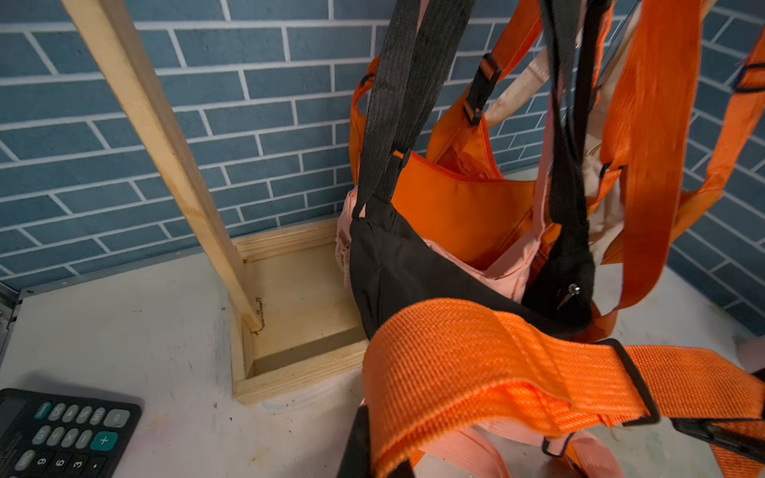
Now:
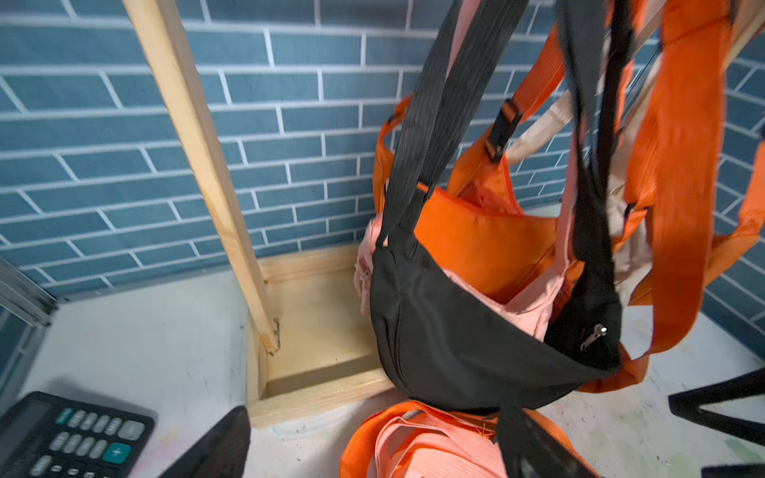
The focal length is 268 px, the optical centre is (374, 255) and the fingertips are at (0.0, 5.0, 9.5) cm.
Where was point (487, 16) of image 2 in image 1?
out of view
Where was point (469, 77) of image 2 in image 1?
[442, 30]
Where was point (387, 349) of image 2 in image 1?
[370, 320]
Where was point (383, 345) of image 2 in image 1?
[366, 317]
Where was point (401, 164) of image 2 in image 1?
[374, 130]
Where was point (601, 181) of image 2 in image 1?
[577, 141]
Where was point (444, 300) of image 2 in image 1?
[424, 269]
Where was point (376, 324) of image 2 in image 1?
[357, 297]
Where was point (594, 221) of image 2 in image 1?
[570, 182]
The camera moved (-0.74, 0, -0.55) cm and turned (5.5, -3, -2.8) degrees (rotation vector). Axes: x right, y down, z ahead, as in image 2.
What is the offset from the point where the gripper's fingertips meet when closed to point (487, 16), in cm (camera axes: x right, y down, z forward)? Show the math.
Match in image 1: out of view, so can't triangulate
Estimated depth ≈ 18.5 cm
Right of the camera ≈ 7.8 cm
Down from the camera ≈ -15.5 cm
Offset = (right, down, depth) − fingertips = (7.8, -15.5, 18.5) − (0.0, 5.0, 9.5) = (7.8, -20.5, 9.0) cm
Between the fingers? no
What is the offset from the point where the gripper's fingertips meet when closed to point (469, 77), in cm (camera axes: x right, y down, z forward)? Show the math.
Match in image 1: (442, 30)
Lens distortion: small
With the camera's turn undone = (442, 30) rotated by (-5.5, 3, 2.8) degrees = (462, 71)
Disparity in x = 462 − 469 = -7 px, too small to triangulate
Estimated depth ≈ 20.4 cm
Right of the camera ≈ 7.3 cm
Down from the camera ≈ -12.8 cm
Offset = (right, down, depth) − fingertips = (7.3, -12.8, 20.4) − (0.0, 5.0, 9.5) = (7.3, -17.8, 10.9) cm
Between the fingers? no
